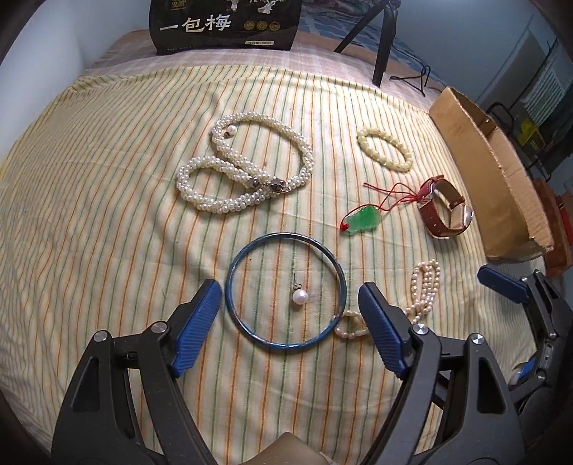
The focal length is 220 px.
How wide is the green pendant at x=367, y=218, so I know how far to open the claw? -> 1.6 centimetres
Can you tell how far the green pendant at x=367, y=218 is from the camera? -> 15.2 centimetres
